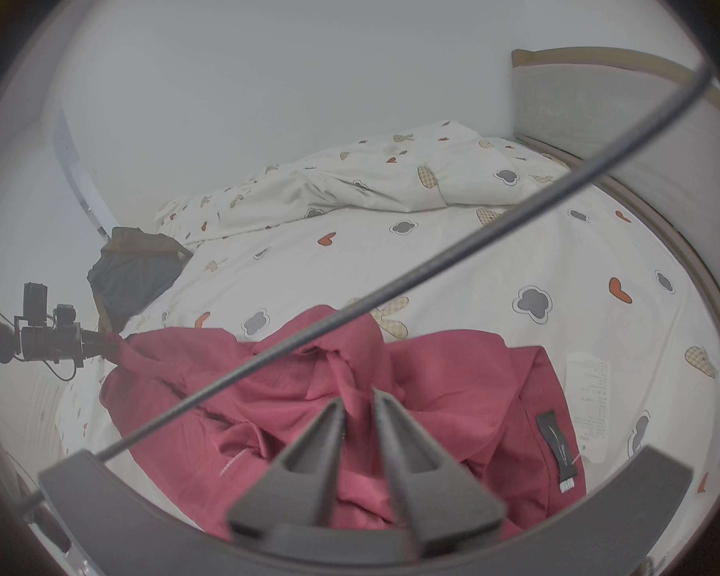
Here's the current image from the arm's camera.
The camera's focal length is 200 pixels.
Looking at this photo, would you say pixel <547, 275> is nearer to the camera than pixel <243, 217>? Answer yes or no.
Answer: Yes
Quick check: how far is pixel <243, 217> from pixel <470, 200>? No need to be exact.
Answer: 23 inches
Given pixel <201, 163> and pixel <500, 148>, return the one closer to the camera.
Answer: Pixel <500, 148>
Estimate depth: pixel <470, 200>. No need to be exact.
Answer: 12 inches
